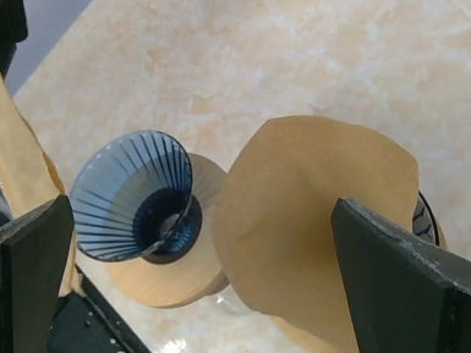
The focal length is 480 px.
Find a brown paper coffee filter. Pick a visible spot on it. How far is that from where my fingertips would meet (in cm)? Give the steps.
Where the fingertips would meet: at (201, 209), depth: about 14.9 cm
Brown paper coffee filter: at (302, 164), depth: about 25.9 cm
Ahead = object depth - fingertip depth = 25.9 - 14.9 = 11.0 cm
Right of the fingertips: about 5.2 cm
Down from the fingertips: about -0.9 cm
Straight-line distance = sqrt(ahead^2 + right^2 + down^2) = sqrt(11.0^2 + 5.2^2 + (-0.9)^2) = 12.2 cm
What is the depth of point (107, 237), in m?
0.333
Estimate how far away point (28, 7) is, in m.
0.782
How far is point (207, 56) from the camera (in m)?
0.620
